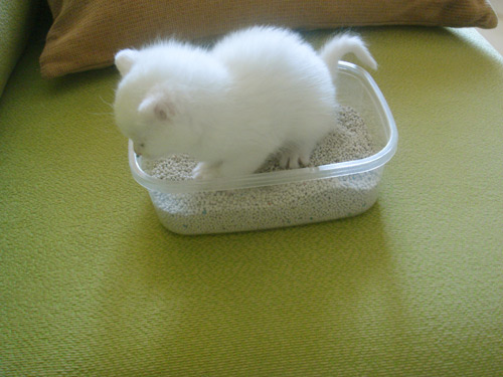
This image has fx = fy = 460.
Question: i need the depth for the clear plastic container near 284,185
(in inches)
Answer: approx. 13.9 inches

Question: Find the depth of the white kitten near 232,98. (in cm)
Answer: approx. 31.9 centimetres

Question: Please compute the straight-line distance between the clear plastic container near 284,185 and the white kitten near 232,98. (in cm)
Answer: approx. 7.9 centimetres

